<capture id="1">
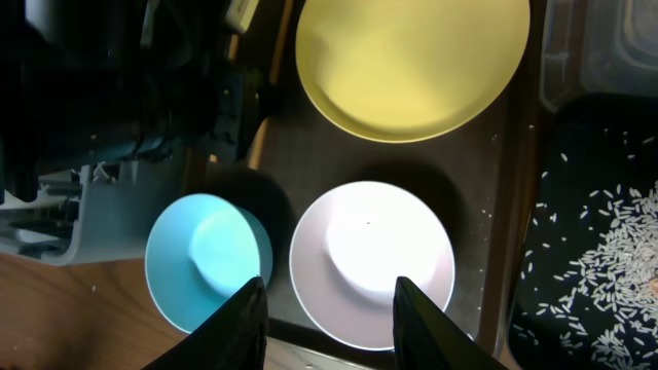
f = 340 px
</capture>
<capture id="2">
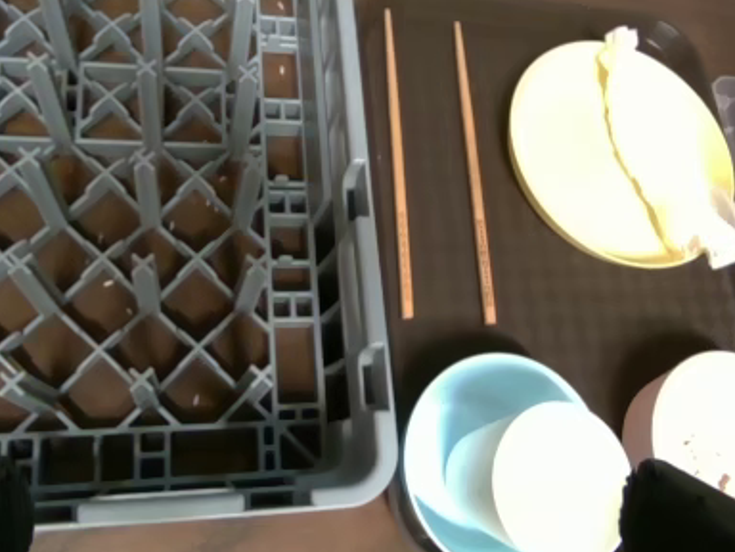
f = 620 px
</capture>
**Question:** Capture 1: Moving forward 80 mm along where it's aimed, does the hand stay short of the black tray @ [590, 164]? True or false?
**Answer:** true

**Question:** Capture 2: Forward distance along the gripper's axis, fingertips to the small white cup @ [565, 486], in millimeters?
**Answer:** 151 mm or so.

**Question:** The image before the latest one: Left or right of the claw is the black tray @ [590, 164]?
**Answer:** Right.

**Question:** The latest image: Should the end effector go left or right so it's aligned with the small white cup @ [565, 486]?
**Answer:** Right.

